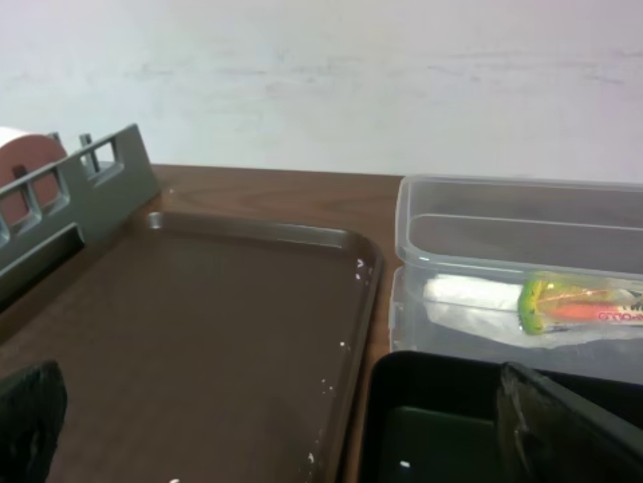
Can you tell how far the black tray at pixel (x=430, y=438) is from the camera?
Options: 10.4in | 48.6in | 4.8in | 22.5in
Answer: 10.4in
If the end effector should aim straight at the black tray at pixel (x=430, y=438), what in-plane move is needed?
Options: right 3.8in / up 5.8in | left 3.8in / up 5.8in | left 3.8in / down 5.8in | right 3.8in / down 5.8in
Answer: right 3.8in / down 5.8in
